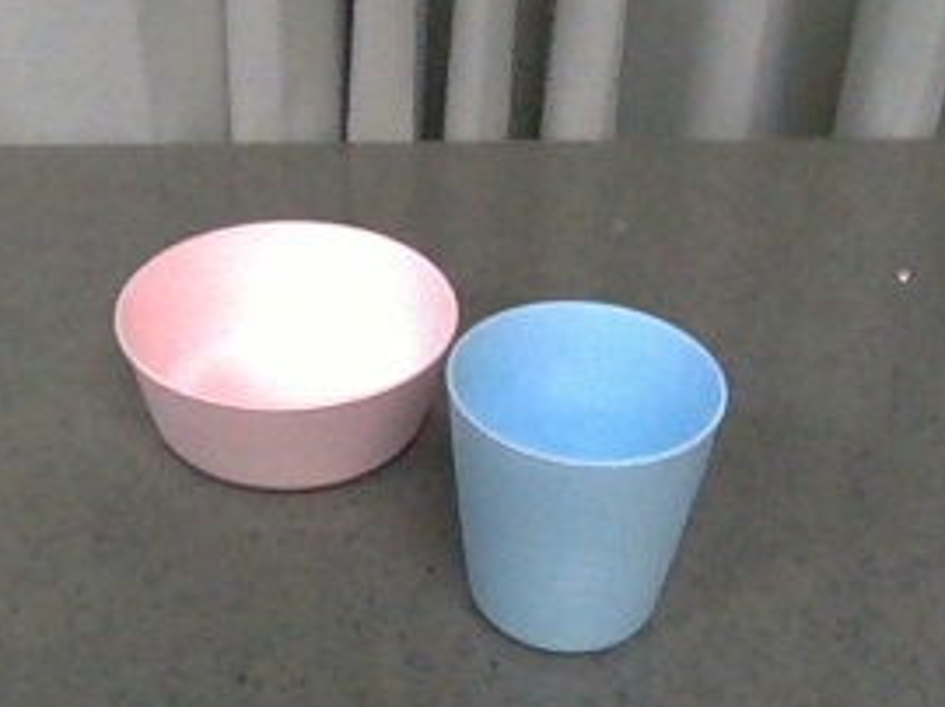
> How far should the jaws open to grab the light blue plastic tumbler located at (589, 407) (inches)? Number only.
2.7
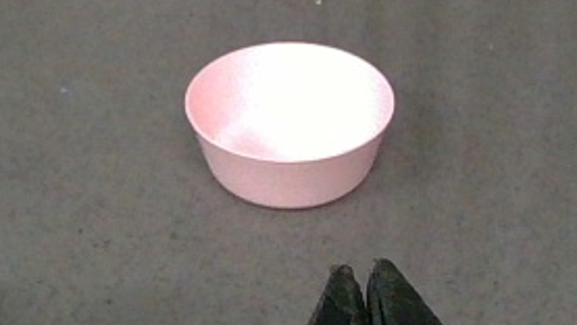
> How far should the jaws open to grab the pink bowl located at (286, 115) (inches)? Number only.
4.4
